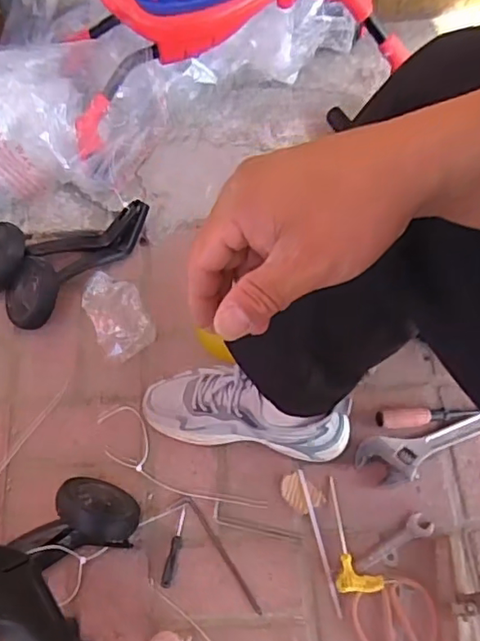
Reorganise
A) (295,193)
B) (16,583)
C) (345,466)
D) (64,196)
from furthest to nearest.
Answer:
(64,196) → (345,466) → (295,193) → (16,583)

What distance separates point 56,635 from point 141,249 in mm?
799

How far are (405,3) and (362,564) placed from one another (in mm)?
992

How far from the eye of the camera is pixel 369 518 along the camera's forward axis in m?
0.749

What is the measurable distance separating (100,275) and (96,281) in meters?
0.012

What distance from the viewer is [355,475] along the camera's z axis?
76.2 centimetres

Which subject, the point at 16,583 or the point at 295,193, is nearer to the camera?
the point at 16,583

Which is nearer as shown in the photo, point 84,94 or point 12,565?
point 12,565

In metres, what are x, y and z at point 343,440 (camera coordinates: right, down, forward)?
(0.133, 0.161, 0.745)

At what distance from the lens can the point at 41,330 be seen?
0.828 metres

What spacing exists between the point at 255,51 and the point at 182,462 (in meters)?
0.698

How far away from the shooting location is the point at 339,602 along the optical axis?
678mm

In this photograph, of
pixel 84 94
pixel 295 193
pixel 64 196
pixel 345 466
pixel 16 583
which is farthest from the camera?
pixel 64 196

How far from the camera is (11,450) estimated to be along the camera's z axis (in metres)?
0.723

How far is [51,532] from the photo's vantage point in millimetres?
658

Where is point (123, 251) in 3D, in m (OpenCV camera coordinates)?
(-0.190, -0.107, 0.896)

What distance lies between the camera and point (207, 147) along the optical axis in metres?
1.027

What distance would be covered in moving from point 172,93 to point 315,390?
2.020 feet

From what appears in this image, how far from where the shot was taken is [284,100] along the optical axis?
1101 millimetres

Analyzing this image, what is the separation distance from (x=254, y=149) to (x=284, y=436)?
577 mm

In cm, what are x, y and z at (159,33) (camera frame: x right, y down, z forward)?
(-12.3, -40.5, 85.5)

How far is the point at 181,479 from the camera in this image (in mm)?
738

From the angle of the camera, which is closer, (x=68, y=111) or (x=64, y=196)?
(x=68, y=111)
